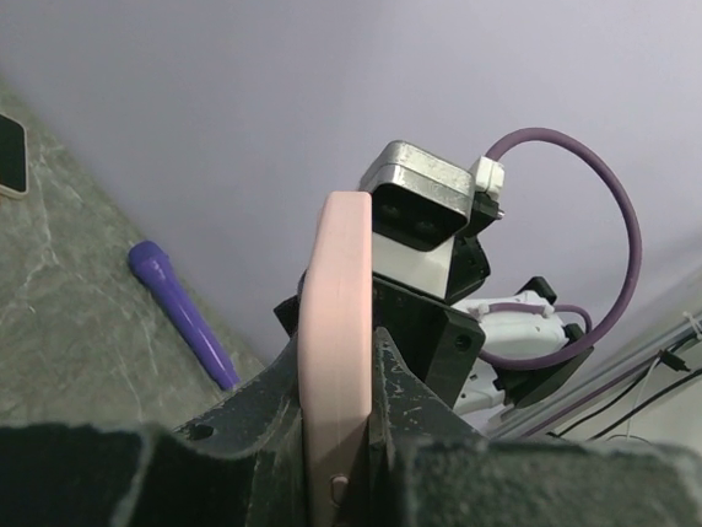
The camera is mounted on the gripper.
Query: If you measured from the camera, would the spot at pixel (90,176) or the spot at pixel (21,498) be closer?
Result: The spot at pixel (21,498)
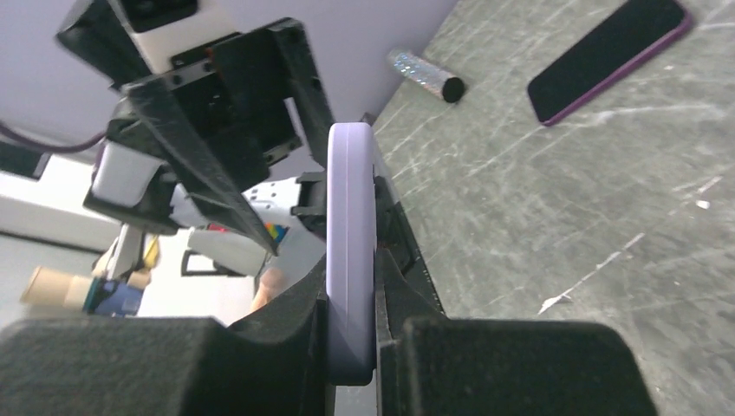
Query: If you measured from the camera, would the spot at pixel (486,136) or the spot at pixel (165,268) be closer?
Result: The spot at pixel (486,136)
